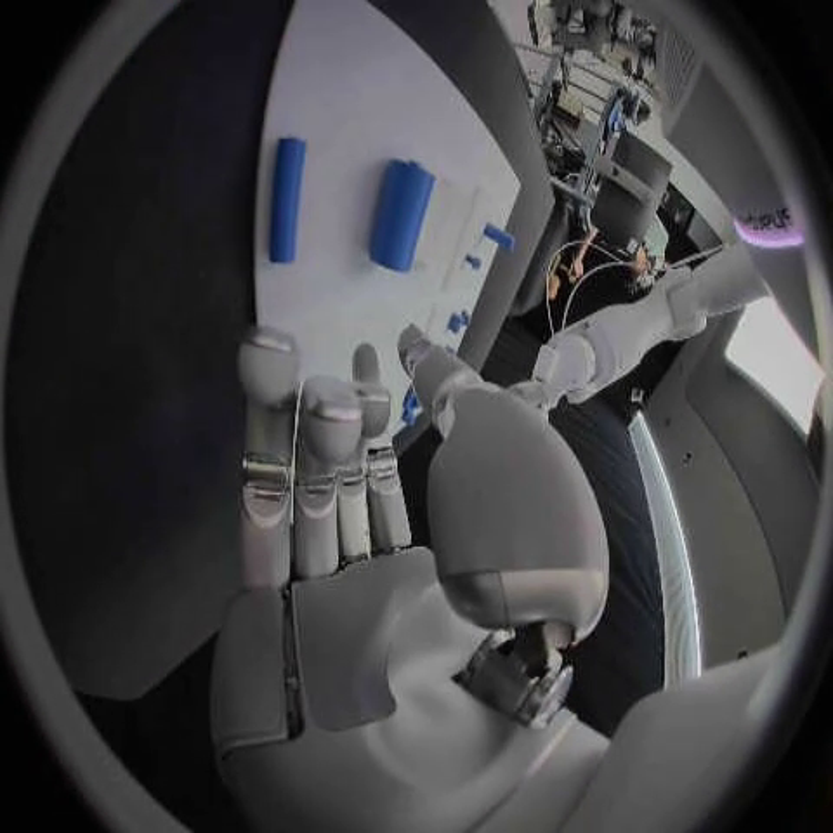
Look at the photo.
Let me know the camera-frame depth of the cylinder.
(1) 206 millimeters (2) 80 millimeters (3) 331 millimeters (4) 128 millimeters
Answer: (4)
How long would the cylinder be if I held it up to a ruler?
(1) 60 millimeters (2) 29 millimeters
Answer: (1)
